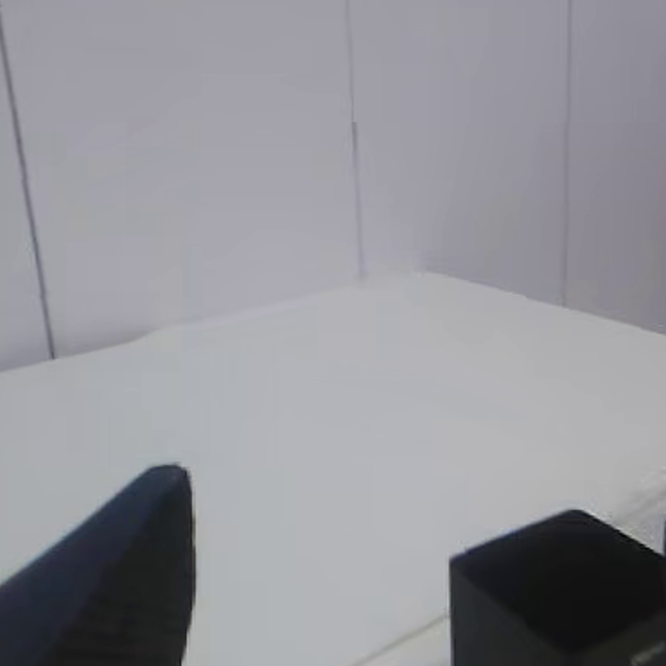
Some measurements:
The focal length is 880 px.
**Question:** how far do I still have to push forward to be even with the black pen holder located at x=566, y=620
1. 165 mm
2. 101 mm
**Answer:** 1

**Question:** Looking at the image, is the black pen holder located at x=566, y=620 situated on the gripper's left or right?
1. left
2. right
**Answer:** 2

